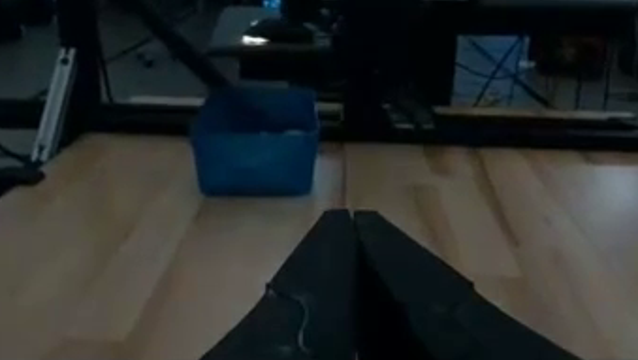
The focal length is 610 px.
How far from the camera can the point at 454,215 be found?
1.876 ft

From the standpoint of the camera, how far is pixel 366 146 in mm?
743

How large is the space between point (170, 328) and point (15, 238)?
195 mm

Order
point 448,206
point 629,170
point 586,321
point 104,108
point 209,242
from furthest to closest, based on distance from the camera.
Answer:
point 104,108 > point 629,170 > point 448,206 > point 209,242 > point 586,321

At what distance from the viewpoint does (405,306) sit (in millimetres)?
73

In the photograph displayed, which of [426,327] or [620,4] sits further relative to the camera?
[620,4]

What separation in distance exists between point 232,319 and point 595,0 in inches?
35.41

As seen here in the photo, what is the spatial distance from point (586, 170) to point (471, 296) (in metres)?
0.67

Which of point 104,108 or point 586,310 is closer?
point 586,310

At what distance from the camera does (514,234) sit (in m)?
0.54

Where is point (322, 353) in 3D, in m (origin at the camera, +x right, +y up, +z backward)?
(0.000, -0.017, -0.062)

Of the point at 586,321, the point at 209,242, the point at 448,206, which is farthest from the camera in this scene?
the point at 448,206

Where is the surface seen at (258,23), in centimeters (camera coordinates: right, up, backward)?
(-10.6, 27.2, -104.2)

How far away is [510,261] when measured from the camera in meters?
0.50

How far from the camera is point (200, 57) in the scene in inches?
29.09

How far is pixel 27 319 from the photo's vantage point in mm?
403

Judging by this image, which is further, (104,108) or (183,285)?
(104,108)

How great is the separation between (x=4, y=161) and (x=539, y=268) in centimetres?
60.5

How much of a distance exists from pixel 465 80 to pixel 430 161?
47.2 centimetres

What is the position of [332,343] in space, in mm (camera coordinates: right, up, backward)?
(1, -16, -64)

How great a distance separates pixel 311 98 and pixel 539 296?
35.9 cm

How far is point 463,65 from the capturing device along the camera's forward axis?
111.3 cm

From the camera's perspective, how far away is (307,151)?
587mm
